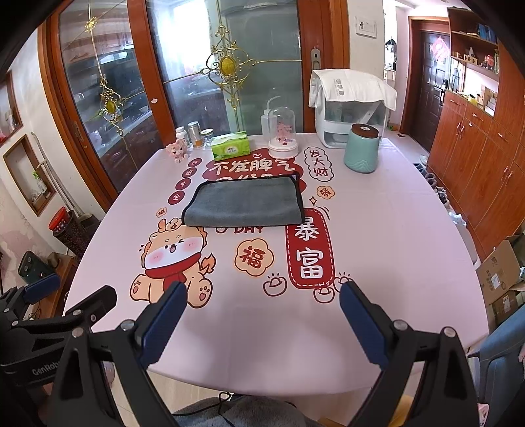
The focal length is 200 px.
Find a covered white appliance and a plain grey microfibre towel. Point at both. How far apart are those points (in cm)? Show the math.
Covered white appliance: pixel (345, 98), depth ~ 50.5 cm
Plain grey microfibre towel: pixel (258, 202), depth ~ 50.5 cm
Gap across the image ~ 43.9 cm
Depth gap = 50.5 - 50.5 = 0.0 cm
Straight-line distance = sqrt(gap across the image**2 + depth gap**2) = sqrt(43.9**2 + 0.0**2) = 43.9 cm
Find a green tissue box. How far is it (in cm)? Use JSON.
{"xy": [228, 146], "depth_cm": 65.8}
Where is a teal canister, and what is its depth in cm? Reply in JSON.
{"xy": [361, 150], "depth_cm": 51.7}
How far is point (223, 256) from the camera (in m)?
0.42
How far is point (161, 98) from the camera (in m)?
0.69
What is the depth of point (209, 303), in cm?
35.1
